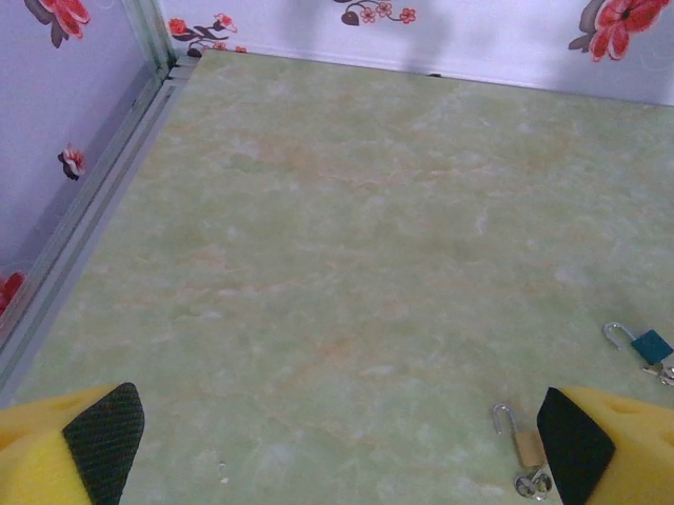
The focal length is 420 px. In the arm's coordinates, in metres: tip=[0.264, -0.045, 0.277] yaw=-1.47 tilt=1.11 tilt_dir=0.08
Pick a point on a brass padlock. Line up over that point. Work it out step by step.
Brass padlock: pixel (521, 447)
Where the gripper would land: (321, 486)
Error right in the picture: about 0.157 m
Error up in the picture: about 0.030 m
Picture right, in the arm's axes = (cos(yaw), sin(yaw)) = (cos(-1.47), sin(-1.47)) = (0.101, -0.995)
Picture up, in the arm's axes = (-sin(yaw), cos(yaw)) = (0.995, 0.101)
Move = error right * picture right + error up * picture up = 0.157 * (0.101, -0.995) + 0.030 * (0.995, 0.101) = (0.046, -0.153) m
Target = tip + move = (0.264, -0.045) + (0.046, -0.153) = (0.310, -0.198) m
Distance to move = sqrt(0.046^2 + (-0.153)^2) = 0.160 m
Already lined up (within 0.02 m)? 0.160 >= 0.02, so no
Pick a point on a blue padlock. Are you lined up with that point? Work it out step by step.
Blue padlock: pixel (650, 345)
Where the gripper would land: (321, 486)
Error right in the picture: about 0.293 m
Error up in the picture: about 0.118 m
Picture right, in the arm's axes = (cos(yaw), sin(yaw)) = (cos(-1.47), sin(-1.47)) = (0.101, -0.995)
Picture up, in the arm's axes = (-sin(yaw), cos(yaw)) = (0.995, 0.101)
Move = error right * picture right + error up * picture up = 0.293 * (0.101, -0.995) + 0.118 * (0.995, 0.101) = (0.147, -0.280) m
Target = tip + move = (0.264, -0.045) + (0.147, -0.280) = (0.411, -0.325) m
Distance to move = sqrt(0.147^2 + (-0.280)^2) = 0.316 m
Lined up (within 0.02 m)? 0.316 >= 0.02, so no
